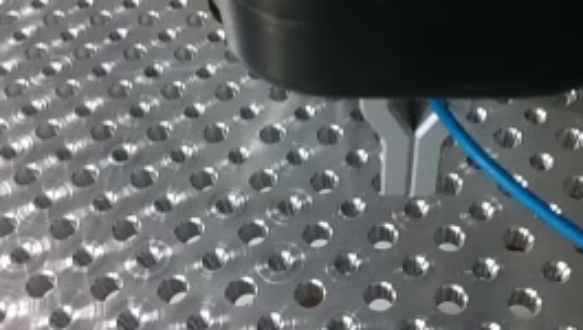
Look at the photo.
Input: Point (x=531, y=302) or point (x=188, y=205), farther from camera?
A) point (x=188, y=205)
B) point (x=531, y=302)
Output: A) point (x=188, y=205)
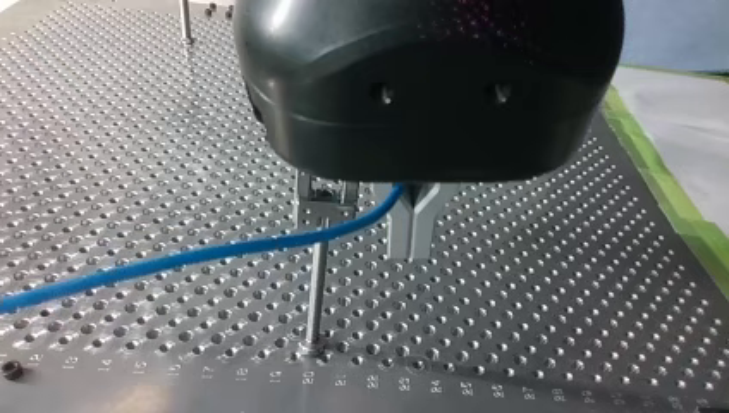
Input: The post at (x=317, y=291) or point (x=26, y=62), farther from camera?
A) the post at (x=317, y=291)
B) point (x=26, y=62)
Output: B) point (x=26, y=62)
